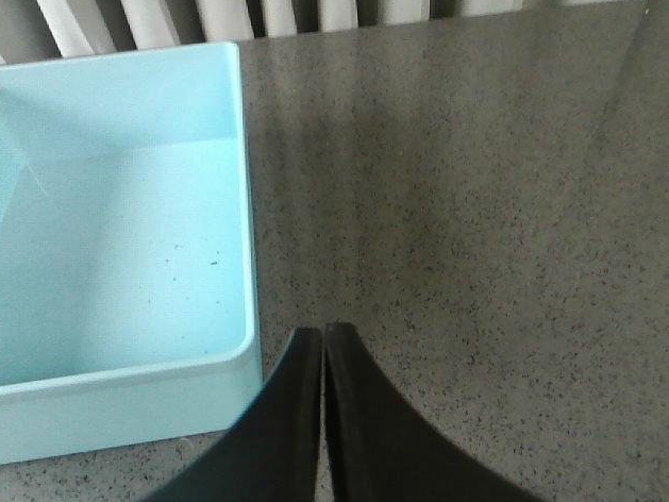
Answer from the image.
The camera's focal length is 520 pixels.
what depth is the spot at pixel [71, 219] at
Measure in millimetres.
459 millimetres.
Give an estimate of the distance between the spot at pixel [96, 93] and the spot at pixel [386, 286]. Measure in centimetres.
31.3 centimetres.
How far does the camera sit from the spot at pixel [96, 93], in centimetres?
46.8 centimetres.
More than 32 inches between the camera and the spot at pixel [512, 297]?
No.
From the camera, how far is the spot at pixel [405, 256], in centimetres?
41.8 centimetres.
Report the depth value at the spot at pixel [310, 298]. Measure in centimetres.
39.7 centimetres.
